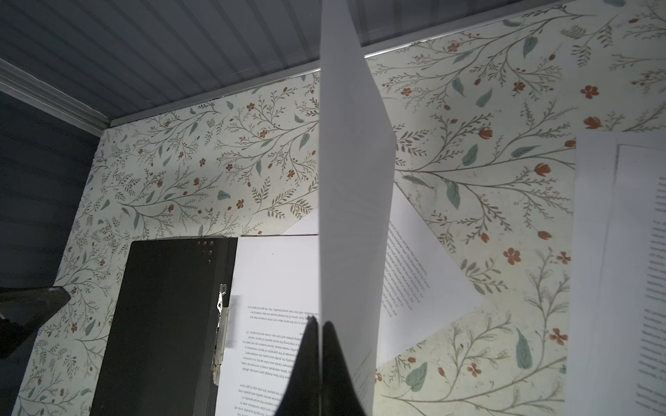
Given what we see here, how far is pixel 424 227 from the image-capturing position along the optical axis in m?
0.305

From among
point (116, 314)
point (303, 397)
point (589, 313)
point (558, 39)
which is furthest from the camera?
point (116, 314)

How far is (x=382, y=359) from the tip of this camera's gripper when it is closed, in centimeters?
23.9

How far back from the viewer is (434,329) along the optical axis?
0.893ft

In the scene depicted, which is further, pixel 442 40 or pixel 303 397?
pixel 442 40

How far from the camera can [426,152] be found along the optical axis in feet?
1.088

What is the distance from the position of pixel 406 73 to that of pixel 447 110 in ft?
0.304

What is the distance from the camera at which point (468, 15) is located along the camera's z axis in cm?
38.7

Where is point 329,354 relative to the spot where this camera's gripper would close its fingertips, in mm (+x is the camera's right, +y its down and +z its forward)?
(4, -5, -20)

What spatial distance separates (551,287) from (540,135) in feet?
0.557

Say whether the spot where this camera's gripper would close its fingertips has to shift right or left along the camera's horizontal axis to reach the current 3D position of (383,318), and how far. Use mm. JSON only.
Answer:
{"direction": "right", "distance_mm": 80}

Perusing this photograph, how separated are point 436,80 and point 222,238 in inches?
16.58

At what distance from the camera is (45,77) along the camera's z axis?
1.806ft

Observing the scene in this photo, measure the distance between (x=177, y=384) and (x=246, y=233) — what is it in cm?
23.7

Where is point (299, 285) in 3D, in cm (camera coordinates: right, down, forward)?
(-3.2, 11.3, 34.0)

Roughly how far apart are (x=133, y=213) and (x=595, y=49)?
814 mm

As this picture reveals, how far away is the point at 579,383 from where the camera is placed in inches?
8.75

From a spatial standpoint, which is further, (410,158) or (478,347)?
(410,158)

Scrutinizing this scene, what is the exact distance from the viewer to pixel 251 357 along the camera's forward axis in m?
0.335

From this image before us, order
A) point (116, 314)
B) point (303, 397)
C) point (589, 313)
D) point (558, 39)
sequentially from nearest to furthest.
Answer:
point (303, 397)
point (589, 313)
point (558, 39)
point (116, 314)

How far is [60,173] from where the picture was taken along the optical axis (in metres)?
0.605

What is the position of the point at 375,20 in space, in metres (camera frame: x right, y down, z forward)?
(0.094, -0.295, 0.403)

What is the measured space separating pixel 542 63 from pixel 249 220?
1.551ft

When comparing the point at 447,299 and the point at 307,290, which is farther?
the point at 307,290

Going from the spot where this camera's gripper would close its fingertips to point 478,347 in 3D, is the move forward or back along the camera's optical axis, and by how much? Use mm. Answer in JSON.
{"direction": "forward", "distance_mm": 161}

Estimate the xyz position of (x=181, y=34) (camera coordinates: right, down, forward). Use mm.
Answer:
(-262, -297, 439)

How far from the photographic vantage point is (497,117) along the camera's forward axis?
31.1 centimetres
